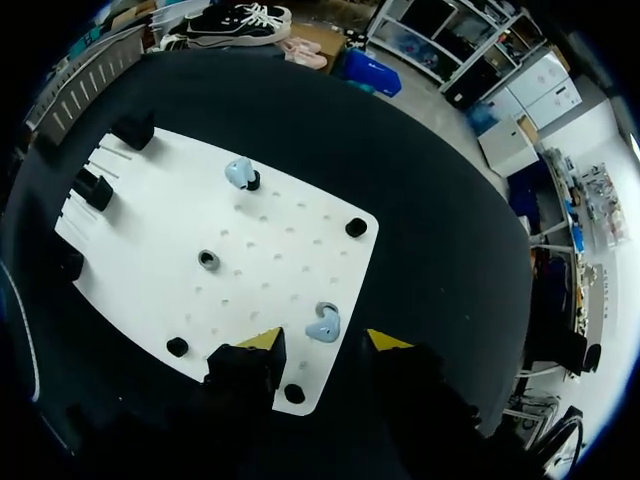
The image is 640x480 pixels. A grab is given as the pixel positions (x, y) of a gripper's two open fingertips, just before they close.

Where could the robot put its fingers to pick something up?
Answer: [[219, 177], [269, 194]]

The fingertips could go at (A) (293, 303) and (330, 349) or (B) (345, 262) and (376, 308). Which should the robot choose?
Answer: A

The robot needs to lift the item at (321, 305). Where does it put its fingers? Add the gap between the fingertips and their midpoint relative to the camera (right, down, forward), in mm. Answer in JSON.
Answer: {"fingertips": [[300, 298], [338, 340]], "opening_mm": 37, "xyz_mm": [-3, 43, 125]}

